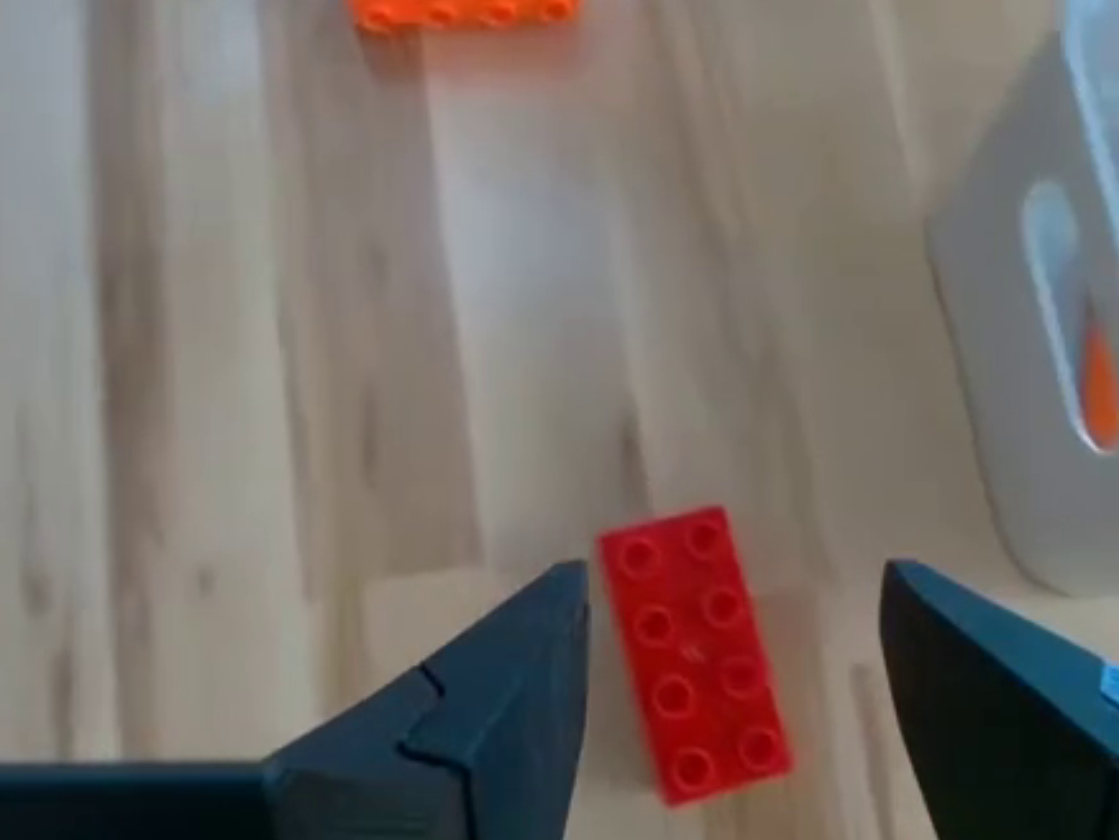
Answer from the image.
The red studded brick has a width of 1.2 inches.
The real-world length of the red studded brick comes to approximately 2.5 inches.
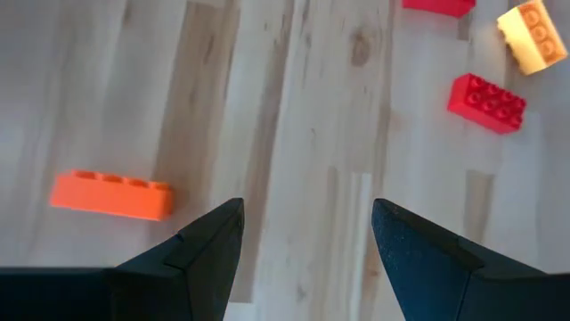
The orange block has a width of 1.0 inches.
